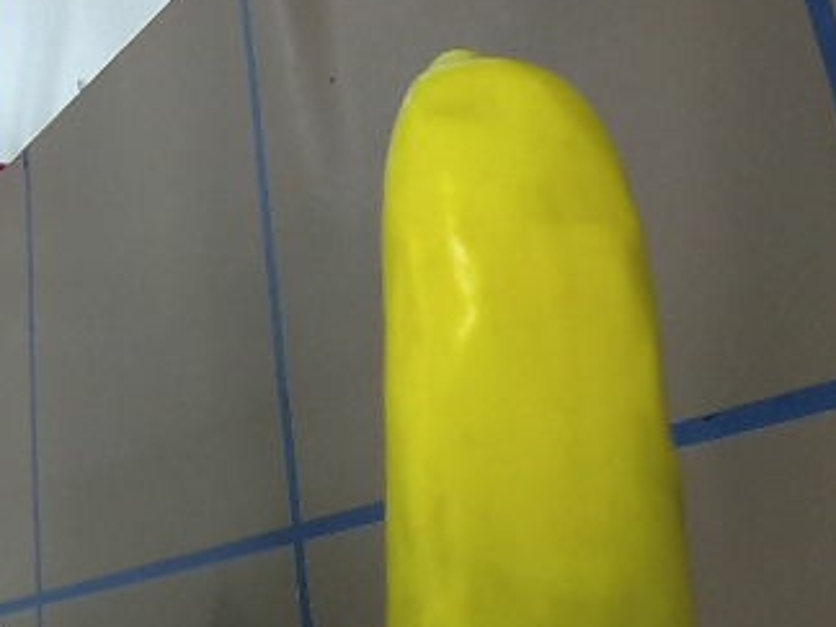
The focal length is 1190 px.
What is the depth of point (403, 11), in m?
0.652
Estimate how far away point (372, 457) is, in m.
0.636
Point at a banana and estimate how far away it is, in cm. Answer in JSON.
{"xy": [540, 579], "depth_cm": 10.7}
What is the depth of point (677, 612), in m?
0.111
